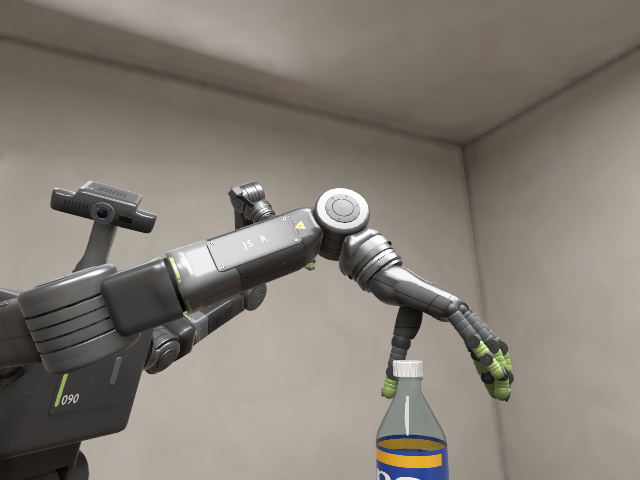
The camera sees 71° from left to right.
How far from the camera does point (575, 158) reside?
9.136 ft

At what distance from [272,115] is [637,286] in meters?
2.312

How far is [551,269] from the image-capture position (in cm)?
286.6

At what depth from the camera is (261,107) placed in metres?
2.853

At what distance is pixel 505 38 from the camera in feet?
7.907

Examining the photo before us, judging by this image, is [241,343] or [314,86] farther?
[314,86]

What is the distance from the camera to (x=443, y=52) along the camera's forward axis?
2501 millimetres

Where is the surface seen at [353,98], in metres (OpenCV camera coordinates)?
(0.217, -0.916, 2.911)

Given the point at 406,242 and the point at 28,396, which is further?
the point at 406,242

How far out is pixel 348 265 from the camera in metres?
0.516

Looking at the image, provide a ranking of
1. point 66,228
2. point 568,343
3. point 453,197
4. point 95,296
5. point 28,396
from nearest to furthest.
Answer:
point 95,296 → point 28,396 → point 66,228 → point 568,343 → point 453,197

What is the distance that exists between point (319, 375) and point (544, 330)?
147.9 centimetres

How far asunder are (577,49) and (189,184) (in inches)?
90.65

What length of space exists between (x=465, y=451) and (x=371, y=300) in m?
1.176

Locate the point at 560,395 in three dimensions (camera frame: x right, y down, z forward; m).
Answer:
(1.468, 0.949, 2.744)

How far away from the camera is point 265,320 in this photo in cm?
252.1

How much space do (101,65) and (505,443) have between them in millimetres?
3437

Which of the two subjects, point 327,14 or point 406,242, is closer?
point 327,14

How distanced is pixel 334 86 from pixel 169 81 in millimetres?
976

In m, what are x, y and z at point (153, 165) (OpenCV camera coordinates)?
(-0.903, -0.404, 2.438)

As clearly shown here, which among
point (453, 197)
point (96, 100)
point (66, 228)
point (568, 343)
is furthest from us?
point (453, 197)

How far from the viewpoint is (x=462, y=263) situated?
3.347 m

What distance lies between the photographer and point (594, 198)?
8.724ft
